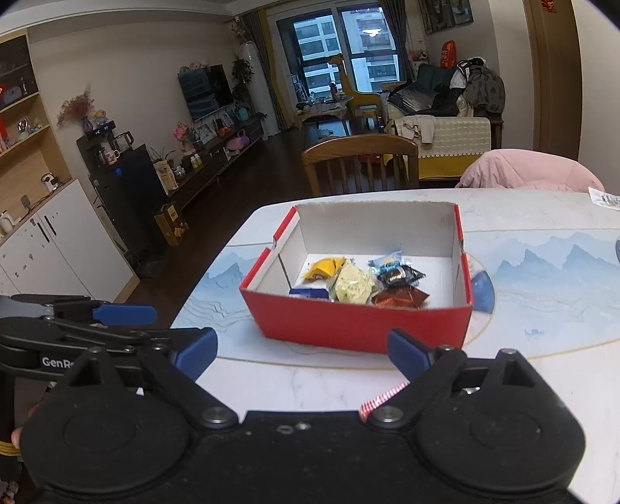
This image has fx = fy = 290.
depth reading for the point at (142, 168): 2.03 m
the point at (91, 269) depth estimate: 1.60 m
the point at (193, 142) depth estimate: 3.03 m
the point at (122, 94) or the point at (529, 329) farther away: the point at (122, 94)
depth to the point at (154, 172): 2.16 m
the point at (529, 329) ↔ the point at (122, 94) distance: 3.17 m
